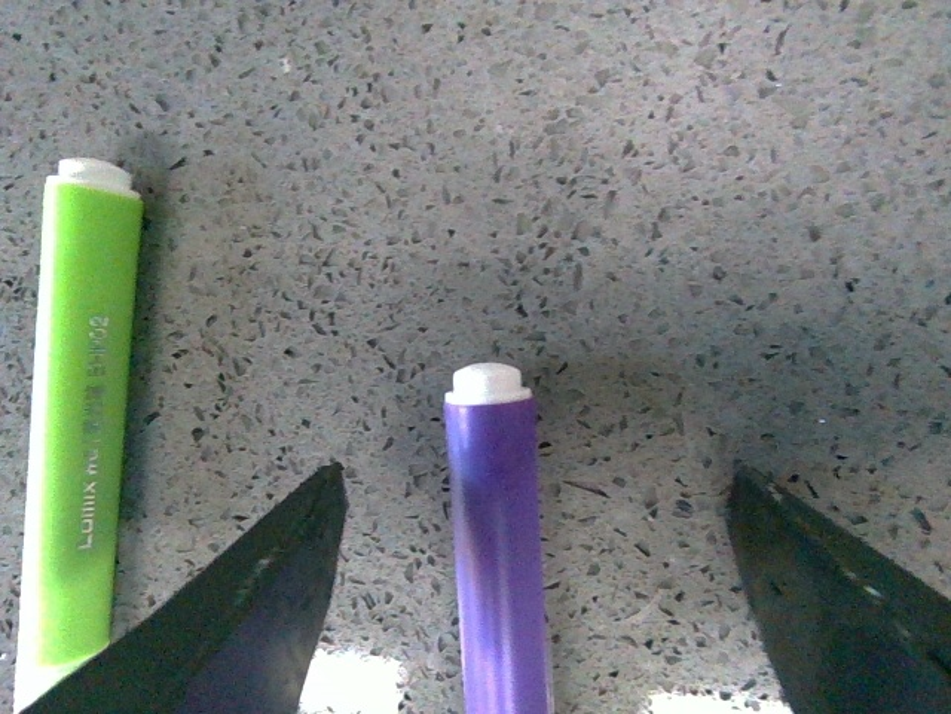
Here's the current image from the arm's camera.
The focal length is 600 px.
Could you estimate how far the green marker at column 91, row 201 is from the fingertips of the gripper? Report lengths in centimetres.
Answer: 9.7 cm.
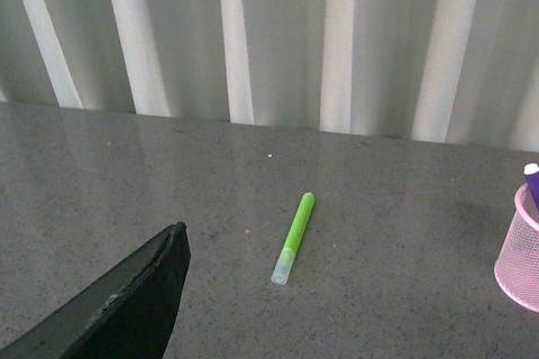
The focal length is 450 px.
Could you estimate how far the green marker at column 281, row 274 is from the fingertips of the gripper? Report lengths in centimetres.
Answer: 36.0 cm.
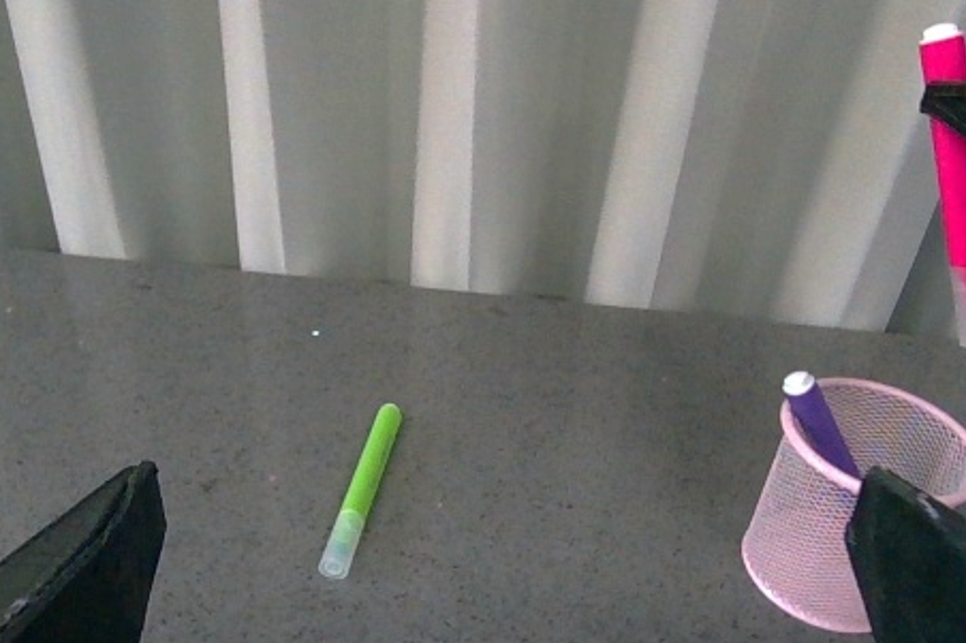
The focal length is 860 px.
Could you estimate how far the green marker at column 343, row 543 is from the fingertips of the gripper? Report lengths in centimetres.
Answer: 36.5 cm.
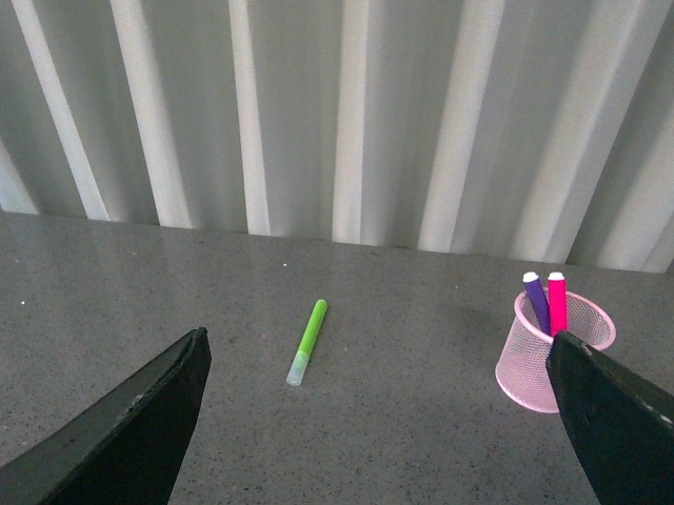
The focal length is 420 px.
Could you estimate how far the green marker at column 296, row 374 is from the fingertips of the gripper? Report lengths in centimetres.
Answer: 36.0 cm.
